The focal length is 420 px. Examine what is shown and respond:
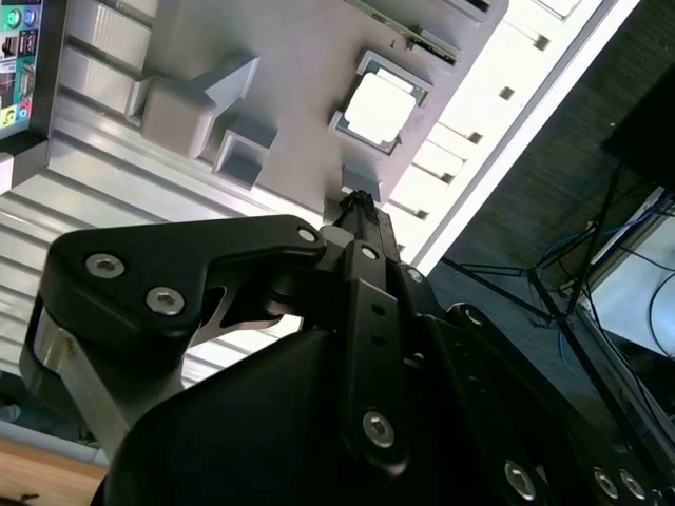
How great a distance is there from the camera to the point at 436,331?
0.099m

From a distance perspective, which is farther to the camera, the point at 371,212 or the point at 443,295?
the point at 443,295

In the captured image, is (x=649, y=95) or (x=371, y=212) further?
(x=649, y=95)

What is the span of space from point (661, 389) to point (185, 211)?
1929mm

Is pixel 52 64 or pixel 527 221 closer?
pixel 52 64

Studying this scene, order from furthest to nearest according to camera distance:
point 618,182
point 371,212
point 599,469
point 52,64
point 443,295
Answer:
point 443,295
point 618,182
point 52,64
point 371,212
point 599,469

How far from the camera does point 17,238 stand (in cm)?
40.2

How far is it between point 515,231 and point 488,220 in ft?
0.320

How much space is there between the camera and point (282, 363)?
3.09 inches

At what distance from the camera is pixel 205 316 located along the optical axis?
99mm

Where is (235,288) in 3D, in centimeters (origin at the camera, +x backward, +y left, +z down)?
(-10.3, 2.5, 1.0)

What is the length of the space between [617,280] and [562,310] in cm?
31.0

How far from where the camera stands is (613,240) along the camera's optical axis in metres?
1.056

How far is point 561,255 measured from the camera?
1238 mm

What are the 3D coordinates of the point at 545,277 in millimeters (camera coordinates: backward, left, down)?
(-1346, -679, 91)

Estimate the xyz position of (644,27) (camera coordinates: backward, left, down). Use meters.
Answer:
(-1.006, -0.751, -0.540)

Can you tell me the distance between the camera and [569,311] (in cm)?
105.0

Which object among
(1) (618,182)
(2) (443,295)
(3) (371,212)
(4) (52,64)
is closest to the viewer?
(3) (371,212)

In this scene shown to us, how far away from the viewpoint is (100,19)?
301 millimetres

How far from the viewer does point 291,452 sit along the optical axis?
0.208 ft

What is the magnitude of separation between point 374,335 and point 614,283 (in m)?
1.434

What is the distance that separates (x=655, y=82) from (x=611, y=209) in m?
0.356

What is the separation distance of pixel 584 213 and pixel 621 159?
7.69 inches
